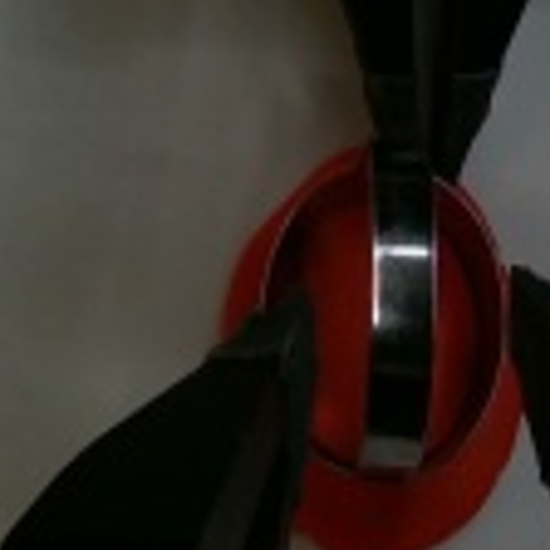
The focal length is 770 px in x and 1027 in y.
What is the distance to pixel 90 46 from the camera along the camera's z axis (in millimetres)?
223

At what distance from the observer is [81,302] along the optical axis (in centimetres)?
21.6

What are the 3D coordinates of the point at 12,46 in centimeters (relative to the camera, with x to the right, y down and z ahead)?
(-7.3, -4.8, 22.4)

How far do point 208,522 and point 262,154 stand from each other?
0.475 feet

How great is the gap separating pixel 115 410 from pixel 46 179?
0.168 ft

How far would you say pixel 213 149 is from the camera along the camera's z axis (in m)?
0.218

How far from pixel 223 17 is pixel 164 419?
5.58 inches

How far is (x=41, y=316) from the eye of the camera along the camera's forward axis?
0.216m

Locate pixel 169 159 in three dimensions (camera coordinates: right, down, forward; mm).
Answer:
(-29, -24, 219)

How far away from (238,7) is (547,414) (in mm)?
136

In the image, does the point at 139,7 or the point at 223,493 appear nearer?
the point at 223,493

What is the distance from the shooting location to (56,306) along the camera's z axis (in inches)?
8.49

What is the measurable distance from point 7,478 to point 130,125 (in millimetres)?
77

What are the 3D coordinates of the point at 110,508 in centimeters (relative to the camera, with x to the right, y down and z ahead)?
(-1.7, 1.8, 8.2)

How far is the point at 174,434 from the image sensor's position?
94 mm

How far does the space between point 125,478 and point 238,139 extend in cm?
13.9

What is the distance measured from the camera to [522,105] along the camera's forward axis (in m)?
0.216

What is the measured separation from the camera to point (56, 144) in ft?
0.723

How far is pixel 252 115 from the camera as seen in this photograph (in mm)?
219
